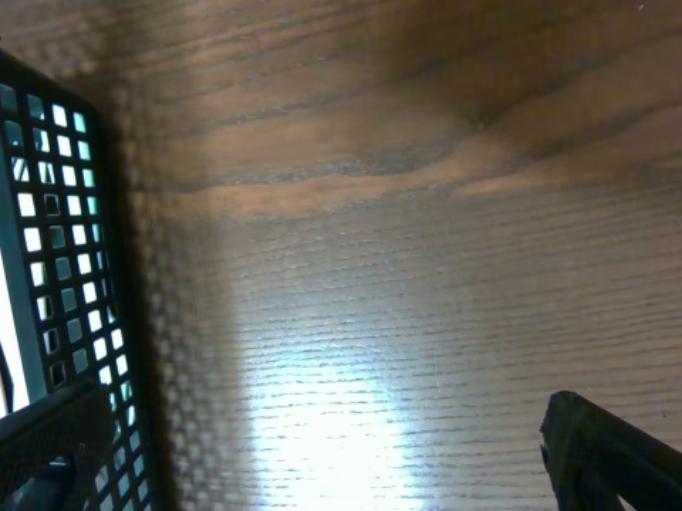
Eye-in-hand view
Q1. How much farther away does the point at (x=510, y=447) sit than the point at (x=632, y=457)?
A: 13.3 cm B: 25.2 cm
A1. A

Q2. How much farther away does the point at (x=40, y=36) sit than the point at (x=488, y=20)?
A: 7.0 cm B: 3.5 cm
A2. B

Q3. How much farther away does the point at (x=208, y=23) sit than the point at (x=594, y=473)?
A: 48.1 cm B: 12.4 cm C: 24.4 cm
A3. B

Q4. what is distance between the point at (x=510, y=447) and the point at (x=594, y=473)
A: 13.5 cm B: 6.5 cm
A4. A

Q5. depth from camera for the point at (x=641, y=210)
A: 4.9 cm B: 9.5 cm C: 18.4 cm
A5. C

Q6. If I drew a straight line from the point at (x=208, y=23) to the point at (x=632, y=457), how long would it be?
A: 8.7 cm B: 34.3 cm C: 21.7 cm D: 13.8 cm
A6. C

